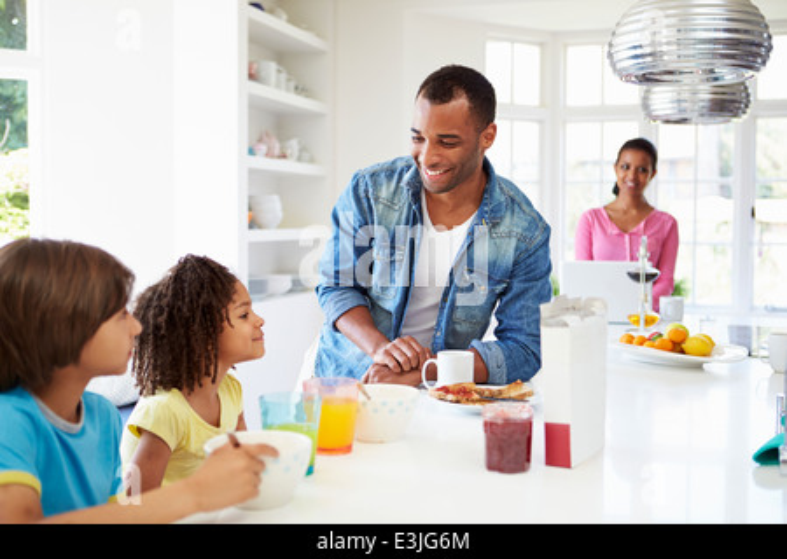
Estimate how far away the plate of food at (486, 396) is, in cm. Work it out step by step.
Edges: (428, 395), (536, 393)
Real size ≈ 20.9 cm
Size in pixels = √((536 − 428)² + (395 − 393)²) = 108 px
Focal length ≈ 850 px
Distance from the camera = focal length × real size / size in pixels = 850 × 20.9 / 108 = 164.5 cm
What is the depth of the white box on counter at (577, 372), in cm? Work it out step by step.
Edges: (572, 297), (569, 469)
Real size ≈ 25.9 cm
Size in pixels = √((572 − 569)² + (469 − 297)²) = 172 px
Distance from the camera = focal length × real size / size in pixels = 850 × 25.9 / 172 = 128.0 cm
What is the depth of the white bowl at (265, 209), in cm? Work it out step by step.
Edges: (265, 193), (265, 229)
Real size ≈ 19.5 cm
Size in pixels = 229 − 193 = 36 px
Distance from the camera = focal length × real size / size in pixels = 850 × 19.5 / 36 = 460.4 cm
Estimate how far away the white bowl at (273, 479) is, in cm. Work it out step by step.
Edges: (204, 451), (312, 451)
Real size ≈ 13.6 cm
Size in pixels = 312 − 204 = 108 px
Distance from the camera = focal length × real size / size in pixels = 850 × 13.6 / 108 = 107.0 cm
